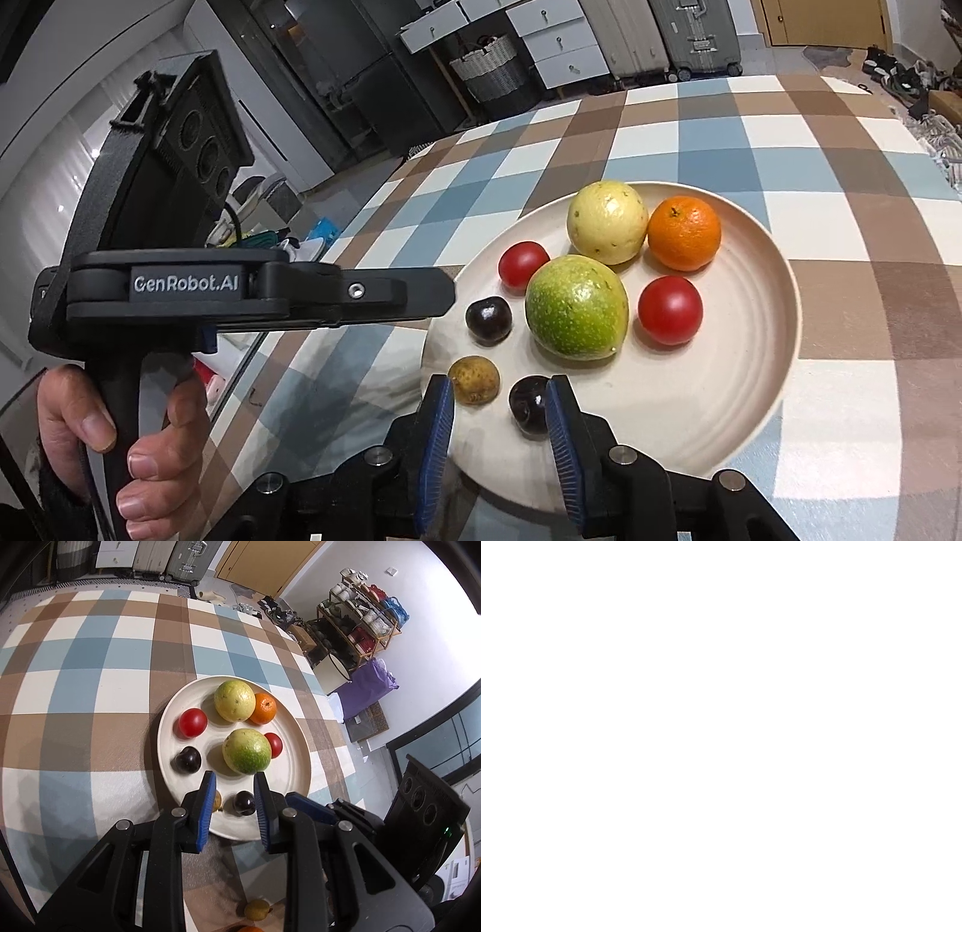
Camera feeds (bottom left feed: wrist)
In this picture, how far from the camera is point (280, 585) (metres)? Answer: 2.088 m
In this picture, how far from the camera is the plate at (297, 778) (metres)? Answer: 0.289 m
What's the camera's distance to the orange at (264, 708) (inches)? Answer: 11.0 in
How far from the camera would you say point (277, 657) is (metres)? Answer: 0.453 m
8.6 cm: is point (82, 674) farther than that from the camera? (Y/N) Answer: Y
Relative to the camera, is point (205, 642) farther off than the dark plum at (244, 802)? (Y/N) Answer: Y
